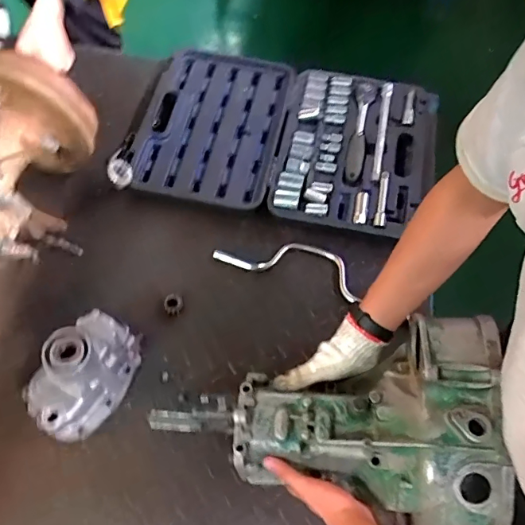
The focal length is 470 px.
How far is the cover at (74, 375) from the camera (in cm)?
70.3
